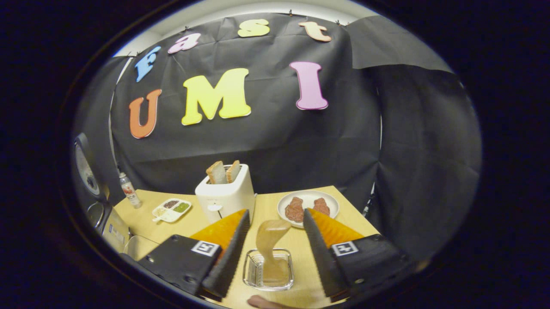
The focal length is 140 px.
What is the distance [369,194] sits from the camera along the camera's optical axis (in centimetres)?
73.3

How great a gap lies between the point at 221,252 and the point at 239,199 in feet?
0.809

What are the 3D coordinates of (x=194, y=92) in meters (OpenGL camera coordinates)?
(-0.389, 0.361, -0.514)

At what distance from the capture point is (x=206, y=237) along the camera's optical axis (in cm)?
7.7

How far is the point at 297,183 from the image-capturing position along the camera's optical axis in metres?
0.675

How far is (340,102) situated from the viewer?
0.575m

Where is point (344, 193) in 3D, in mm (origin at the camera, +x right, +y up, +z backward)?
(423, -244, -721)

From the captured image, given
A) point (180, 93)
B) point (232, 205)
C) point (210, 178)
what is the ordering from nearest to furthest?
1. point (232, 205)
2. point (210, 178)
3. point (180, 93)

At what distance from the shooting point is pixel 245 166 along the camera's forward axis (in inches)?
17.69

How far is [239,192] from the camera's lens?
0.985ft

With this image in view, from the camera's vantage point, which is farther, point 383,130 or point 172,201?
point 383,130

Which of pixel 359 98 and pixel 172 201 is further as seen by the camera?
pixel 359 98

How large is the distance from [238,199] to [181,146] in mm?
488

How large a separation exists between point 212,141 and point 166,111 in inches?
13.41

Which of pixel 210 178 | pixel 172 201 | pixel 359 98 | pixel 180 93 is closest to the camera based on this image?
pixel 210 178

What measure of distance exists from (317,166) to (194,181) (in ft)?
2.086

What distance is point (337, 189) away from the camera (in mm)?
707

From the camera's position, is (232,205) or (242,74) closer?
(232,205)

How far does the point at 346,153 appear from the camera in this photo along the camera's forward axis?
649 millimetres

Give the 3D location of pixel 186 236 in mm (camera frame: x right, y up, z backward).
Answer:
(-258, -260, -274)

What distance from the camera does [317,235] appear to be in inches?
3.48

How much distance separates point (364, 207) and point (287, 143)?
0.772 metres

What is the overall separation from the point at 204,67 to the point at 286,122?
54.8 cm
